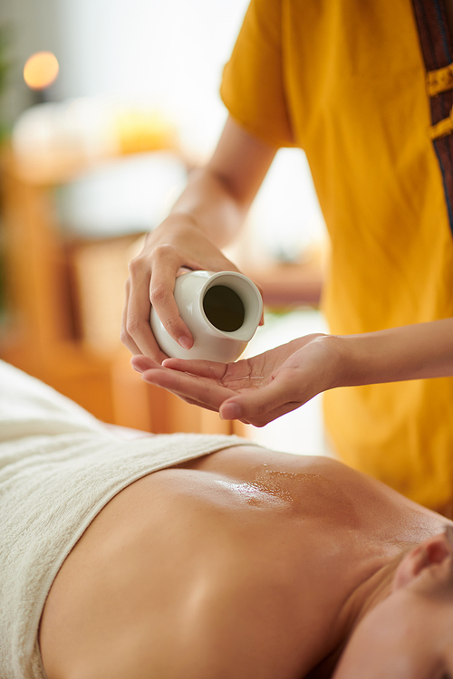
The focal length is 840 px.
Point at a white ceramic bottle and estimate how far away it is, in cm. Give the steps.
Pixel: (213, 315)
Edge pixels: (160, 347), (257, 289)
Size in the image = √((257 - 160)² + (347 - 289)²) = 113 px
True size ≈ 9.0 cm
Depth = focal length × true size / size in the image = 840 × 9.0 / 113 = 66.9 cm
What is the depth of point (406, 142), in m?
0.76
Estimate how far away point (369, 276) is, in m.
0.83
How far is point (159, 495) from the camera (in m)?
0.67
